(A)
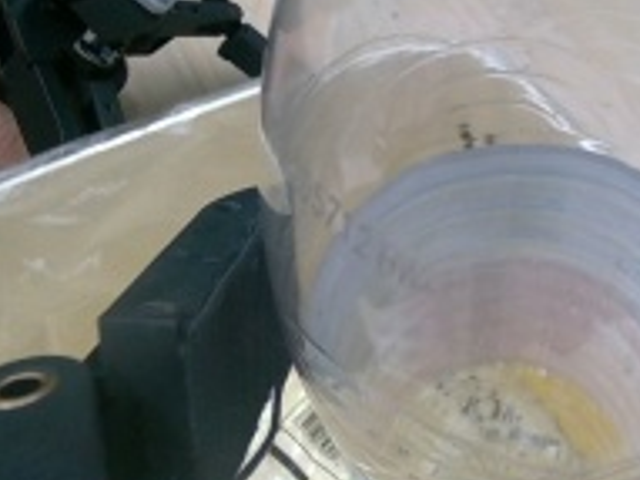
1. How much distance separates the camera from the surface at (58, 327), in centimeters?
20 centimetres
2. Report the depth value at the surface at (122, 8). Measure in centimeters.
28 centimetres
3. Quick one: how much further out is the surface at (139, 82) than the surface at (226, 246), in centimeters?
32 centimetres
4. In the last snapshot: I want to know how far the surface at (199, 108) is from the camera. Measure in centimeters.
19 centimetres
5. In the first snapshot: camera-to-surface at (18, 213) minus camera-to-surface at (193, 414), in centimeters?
11 centimetres
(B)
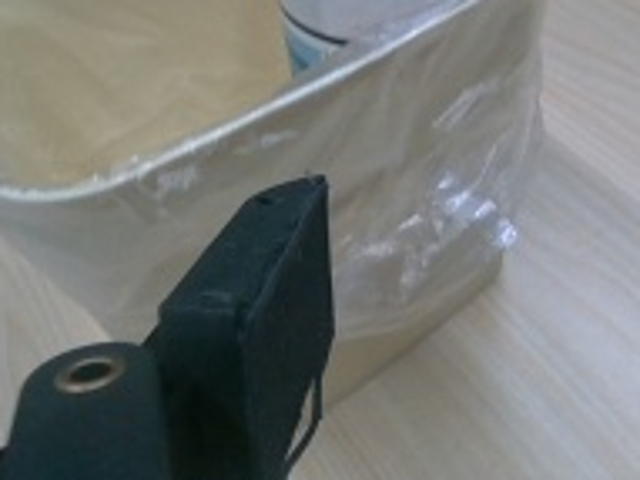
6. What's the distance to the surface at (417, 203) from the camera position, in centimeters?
20 centimetres
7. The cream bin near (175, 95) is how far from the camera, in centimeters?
33 centimetres
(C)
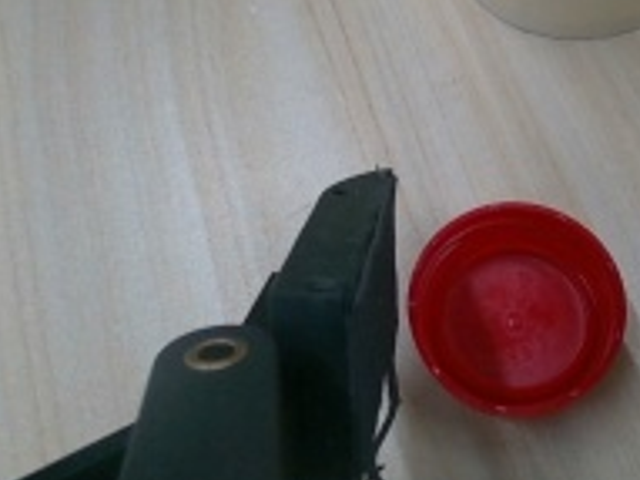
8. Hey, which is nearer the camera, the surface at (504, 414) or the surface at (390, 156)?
the surface at (504, 414)
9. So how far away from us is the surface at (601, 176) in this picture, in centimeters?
12 centimetres
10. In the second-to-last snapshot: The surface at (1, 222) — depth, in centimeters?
16 centimetres
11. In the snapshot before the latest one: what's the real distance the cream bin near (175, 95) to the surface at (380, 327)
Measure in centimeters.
17 centimetres
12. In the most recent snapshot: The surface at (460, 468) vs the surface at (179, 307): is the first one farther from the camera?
nope
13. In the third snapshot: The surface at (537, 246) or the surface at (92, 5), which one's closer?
the surface at (537, 246)
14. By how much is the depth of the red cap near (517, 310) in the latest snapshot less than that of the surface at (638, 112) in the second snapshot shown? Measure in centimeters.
22 centimetres
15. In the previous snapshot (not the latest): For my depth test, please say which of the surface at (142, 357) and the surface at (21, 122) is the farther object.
the surface at (21, 122)
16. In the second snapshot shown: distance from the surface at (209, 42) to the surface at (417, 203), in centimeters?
16 centimetres
